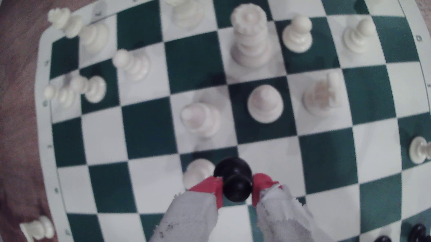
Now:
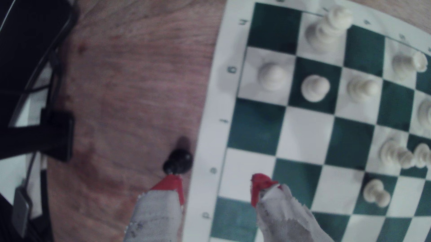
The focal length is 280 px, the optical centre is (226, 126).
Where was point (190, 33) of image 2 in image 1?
[25, 88]
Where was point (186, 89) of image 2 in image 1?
[29, 130]
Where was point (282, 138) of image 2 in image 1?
[83, 145]
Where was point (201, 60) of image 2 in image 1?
[31, 105]
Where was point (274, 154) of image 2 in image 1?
[83, 162]
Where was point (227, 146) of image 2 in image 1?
[56, 166]
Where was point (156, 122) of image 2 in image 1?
[22, 162]
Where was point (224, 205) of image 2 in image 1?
[71, 218]
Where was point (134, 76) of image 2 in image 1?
[8, 133]
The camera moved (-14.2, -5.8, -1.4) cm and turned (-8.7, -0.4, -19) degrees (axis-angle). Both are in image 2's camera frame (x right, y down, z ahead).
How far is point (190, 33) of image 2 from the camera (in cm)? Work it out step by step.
In image 1: (25, 88)
Lens distortion: too large to triangulate
Depth ≈ 20.2 cm
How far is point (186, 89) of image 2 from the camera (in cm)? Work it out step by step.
In image 1: (29, 130)
Lens distortion: too large to triangulate
Depth ≈ 20.6 cm
